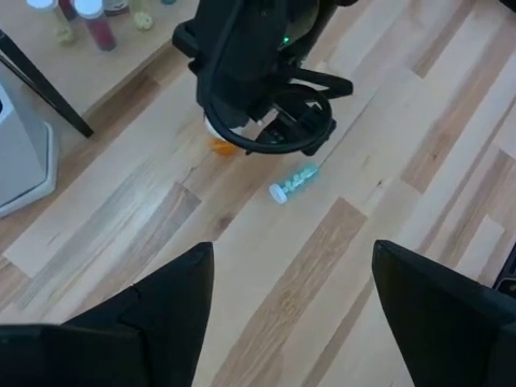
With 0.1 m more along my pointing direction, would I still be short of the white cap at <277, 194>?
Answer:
Yes.
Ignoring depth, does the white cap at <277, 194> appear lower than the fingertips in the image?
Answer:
No.
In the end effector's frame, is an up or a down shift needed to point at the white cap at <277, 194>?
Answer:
Down.
